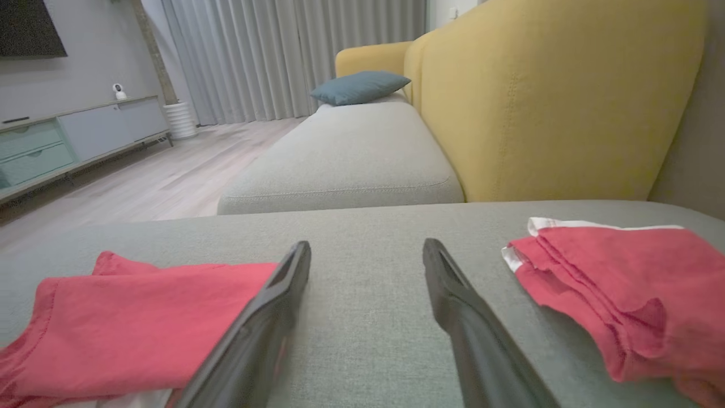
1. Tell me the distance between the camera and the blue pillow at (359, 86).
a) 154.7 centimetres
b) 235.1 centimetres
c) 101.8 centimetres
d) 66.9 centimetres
a
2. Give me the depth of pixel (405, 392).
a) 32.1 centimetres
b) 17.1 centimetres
b
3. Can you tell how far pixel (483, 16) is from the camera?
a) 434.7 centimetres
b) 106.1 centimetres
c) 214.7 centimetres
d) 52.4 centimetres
d
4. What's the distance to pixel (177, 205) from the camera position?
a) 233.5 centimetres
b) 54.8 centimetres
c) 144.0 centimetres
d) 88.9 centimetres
c
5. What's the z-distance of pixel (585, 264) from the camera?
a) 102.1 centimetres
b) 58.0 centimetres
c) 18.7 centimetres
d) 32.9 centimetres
c
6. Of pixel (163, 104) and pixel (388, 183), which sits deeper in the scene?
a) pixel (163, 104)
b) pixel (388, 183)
a
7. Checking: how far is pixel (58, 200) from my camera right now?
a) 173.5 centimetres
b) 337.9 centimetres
a
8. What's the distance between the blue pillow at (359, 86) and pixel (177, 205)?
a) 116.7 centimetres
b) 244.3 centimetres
a
